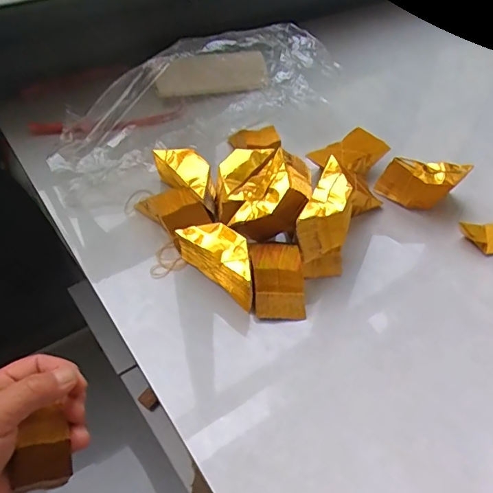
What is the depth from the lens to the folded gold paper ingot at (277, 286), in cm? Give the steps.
Edges: (274, 242), (282, 320)
True span across the view ≈ 7.0 cm
Apparent span = √((282 − 274)² + (320 − 242)²) = 78 px
Focal length ≈ 470 px
Depth = focal length × true span / apparent span = 470 × 7.0 / 78 = 42.2 cm
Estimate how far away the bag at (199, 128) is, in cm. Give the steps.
Edges: (51, 173), (318, 41)
True span across the view ≈ 35.2 cm
Apparent span = √((318 − 51)² + (173 − 41)²) = 298 px
Depth = focal length × true span / apparent span = 470 × 35.2 / 298 = 55.5 cm
